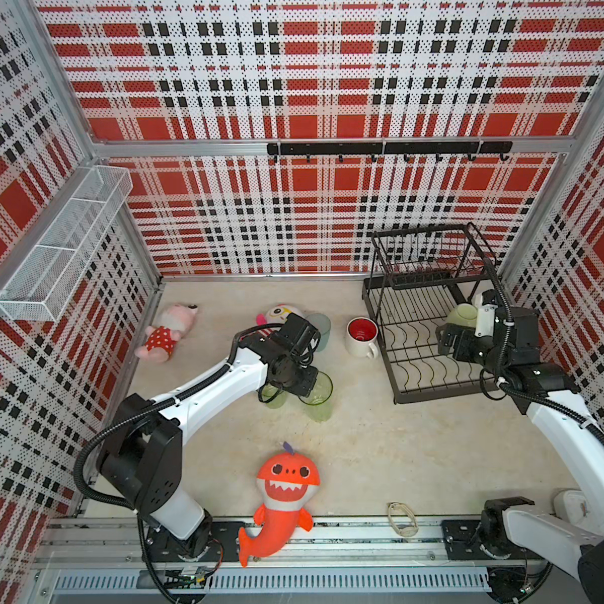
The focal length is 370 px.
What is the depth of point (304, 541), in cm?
76.2
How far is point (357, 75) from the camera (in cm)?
80.7
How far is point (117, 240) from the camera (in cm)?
106.7
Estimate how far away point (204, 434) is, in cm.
89.6
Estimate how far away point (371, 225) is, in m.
1.144
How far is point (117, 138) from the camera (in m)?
0.906
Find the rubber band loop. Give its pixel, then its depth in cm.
(401, 516), 77.5 cm
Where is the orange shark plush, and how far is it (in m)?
(287, 481), 0.754 m
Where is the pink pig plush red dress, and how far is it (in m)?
(174, 322), 1.047 m
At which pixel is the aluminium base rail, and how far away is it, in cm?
(337, 557), 74.4 cm
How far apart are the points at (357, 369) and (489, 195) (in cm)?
62.4
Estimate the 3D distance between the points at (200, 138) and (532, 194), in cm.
91.2
